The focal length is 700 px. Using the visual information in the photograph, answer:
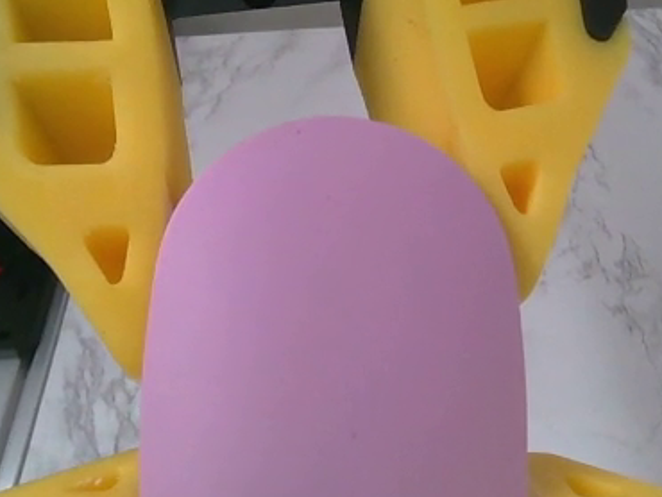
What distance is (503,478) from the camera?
0.240 feet

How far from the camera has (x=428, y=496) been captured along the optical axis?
0.071 meters

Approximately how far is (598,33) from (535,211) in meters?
0.024

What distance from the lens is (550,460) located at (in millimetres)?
86

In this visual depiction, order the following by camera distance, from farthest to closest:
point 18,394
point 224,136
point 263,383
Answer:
point 224,136
point 18,394
point 263,383

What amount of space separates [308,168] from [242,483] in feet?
0.106

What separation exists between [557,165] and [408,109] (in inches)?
0.91

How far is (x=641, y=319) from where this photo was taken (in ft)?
1.397

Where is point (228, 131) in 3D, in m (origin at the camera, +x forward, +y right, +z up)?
(0.566, -0.084, 0.096)

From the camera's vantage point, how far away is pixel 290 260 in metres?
0.072

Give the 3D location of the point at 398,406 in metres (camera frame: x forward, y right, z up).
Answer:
(0.071, 0.007, -0.016)

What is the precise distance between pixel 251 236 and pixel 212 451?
0.070 ft

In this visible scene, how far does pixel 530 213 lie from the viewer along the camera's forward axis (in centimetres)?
8.4

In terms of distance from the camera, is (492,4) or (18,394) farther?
(18,394)

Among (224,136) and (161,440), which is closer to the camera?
(161,440)

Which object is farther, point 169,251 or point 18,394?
point 18,394

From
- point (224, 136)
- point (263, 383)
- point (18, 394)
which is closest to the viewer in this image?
point (263, 383)

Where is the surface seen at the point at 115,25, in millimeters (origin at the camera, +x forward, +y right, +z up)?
(81, -25, 26)

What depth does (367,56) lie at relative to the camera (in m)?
0.111

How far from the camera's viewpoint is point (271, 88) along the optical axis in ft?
1.974

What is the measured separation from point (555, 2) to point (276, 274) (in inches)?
1.94

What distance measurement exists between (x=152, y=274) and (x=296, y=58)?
578 millimetres

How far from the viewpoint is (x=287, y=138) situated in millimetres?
76
